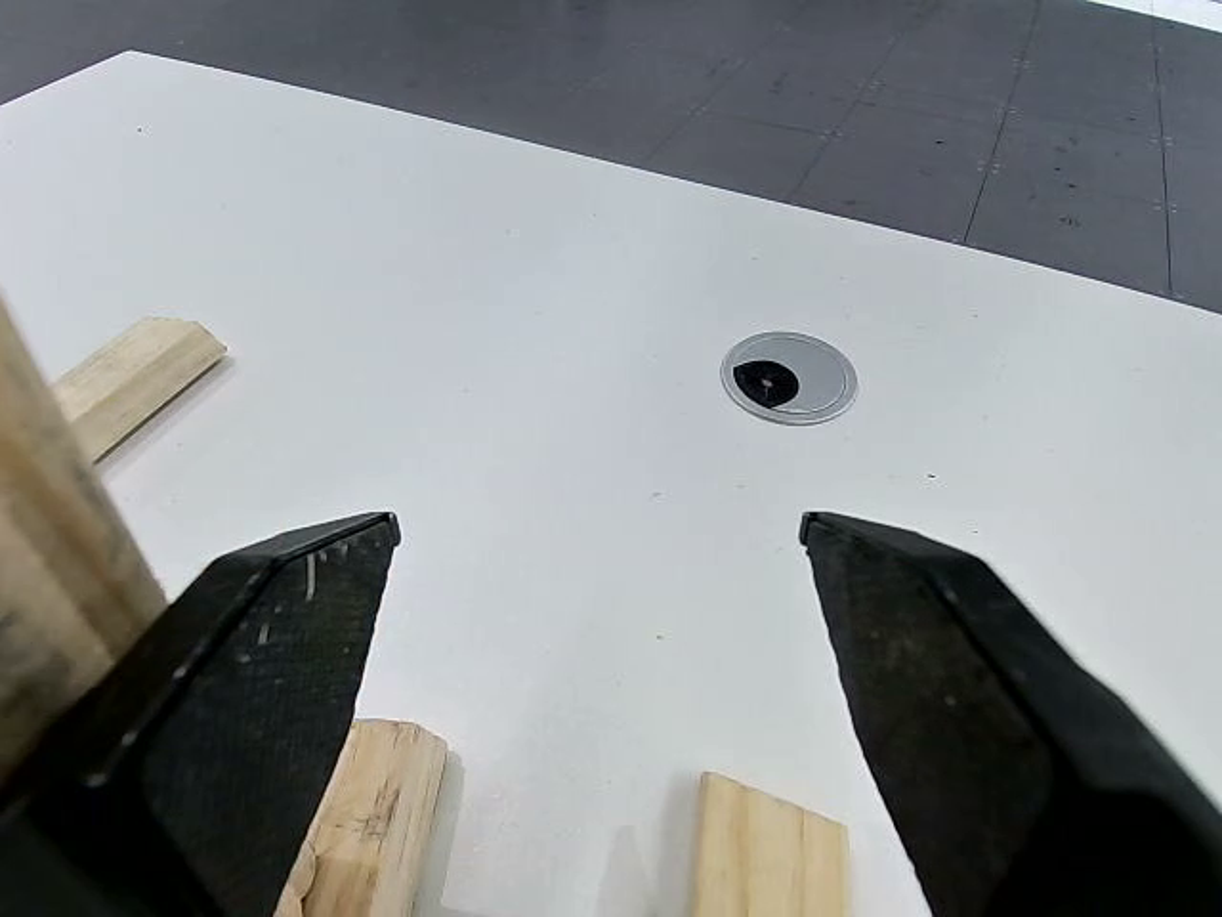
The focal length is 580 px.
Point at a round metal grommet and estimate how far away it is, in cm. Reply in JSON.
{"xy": [787, 377], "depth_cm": 25.8}
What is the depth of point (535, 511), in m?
0.221
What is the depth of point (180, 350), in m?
0.249
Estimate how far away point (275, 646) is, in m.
0.068
